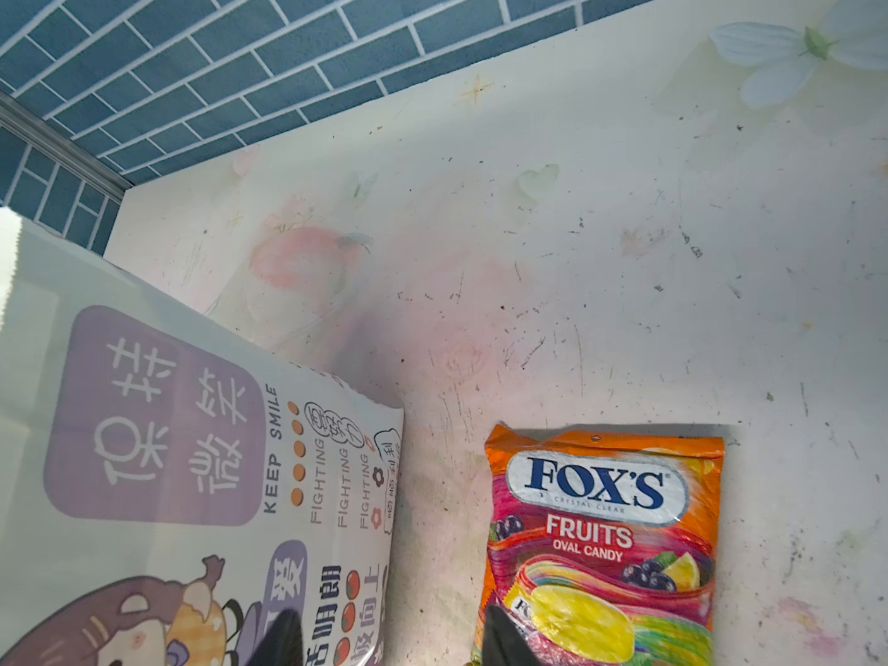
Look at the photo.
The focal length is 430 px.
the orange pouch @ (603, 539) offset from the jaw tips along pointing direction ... 5 in
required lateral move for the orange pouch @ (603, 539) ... Right
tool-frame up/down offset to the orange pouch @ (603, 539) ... 4 in down
